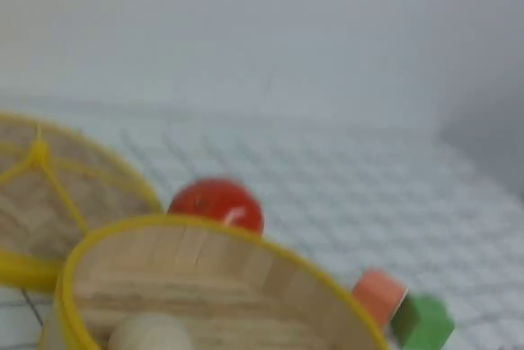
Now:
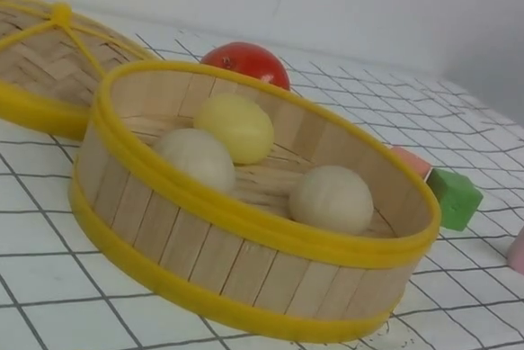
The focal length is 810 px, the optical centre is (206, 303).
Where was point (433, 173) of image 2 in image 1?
[406, 300]
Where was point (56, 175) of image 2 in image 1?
[23, 345]
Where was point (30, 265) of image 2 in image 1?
out of view
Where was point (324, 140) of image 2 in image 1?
[293, 288]
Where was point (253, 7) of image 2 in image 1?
[243, 93]
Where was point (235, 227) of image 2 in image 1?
out of view
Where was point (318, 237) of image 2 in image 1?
out of view
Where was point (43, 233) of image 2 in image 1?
out of view
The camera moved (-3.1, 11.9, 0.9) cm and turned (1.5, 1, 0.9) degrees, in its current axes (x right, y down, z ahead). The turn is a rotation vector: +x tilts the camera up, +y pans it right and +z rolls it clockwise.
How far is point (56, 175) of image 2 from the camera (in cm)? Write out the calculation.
In image 1: (23, 345)
Lens distortion: small
Without the rotation = (23, 345) rotated by (-1.5, -1, -0.9) degrees = (9, 370)
Shift in y = 370 - 175 = 195 px
Pixels from centre = 370 - 303 = 67 px
Depth = (focal length * move down - pixels from centre * move ahead) / shift = (810 * 11.9 - 67 * 0.9) / 195 = (9639 - 60.3) / 195 = 9578.7 / 195 = 49.1 cm
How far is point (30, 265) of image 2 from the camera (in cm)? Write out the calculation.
In image 1: out of view, so can't triangulate
Depth by eye ≈ 40.8 cm
